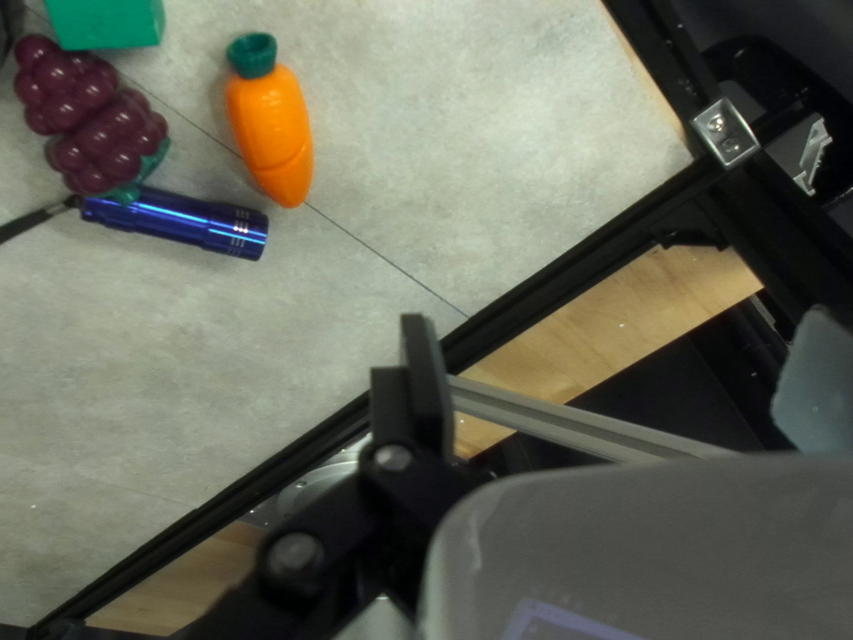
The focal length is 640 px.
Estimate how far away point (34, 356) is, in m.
0.392
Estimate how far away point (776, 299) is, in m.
0.301
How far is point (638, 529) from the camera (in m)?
0.074
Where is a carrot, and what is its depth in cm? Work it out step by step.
Pixel: (272, 129)
Opposite edges: (231, 130), (307, 111)
Size in pixels = sqrt((307 - 231)**2 + (130 - 111)**2) = 78 px
Actual size ~ 3.4 cm
Depth = focal length * actual size / size in pixels = 640 * 3.4 / 78 = 27.9 cm
